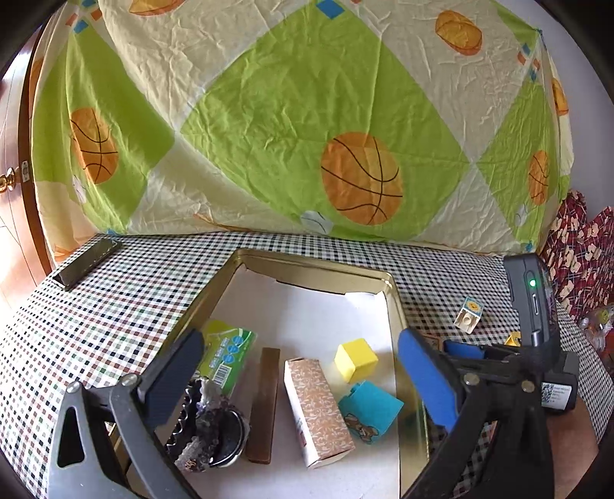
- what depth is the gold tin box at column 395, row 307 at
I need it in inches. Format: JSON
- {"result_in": 9.3}
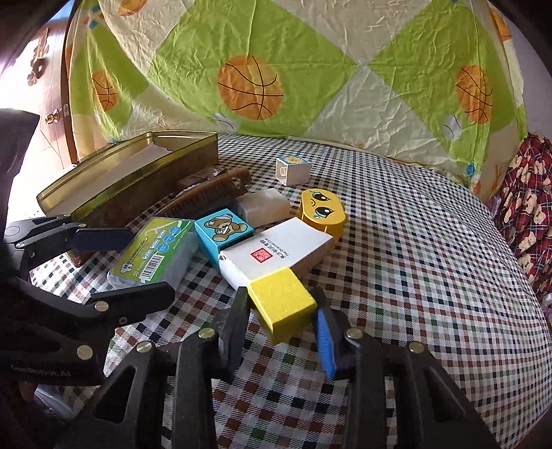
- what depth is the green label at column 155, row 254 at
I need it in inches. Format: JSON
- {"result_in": 5.2}
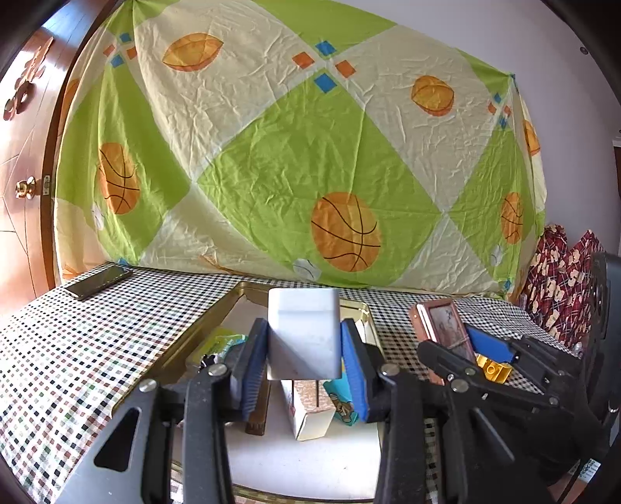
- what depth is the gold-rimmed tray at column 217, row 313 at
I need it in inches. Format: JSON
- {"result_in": 10.9}
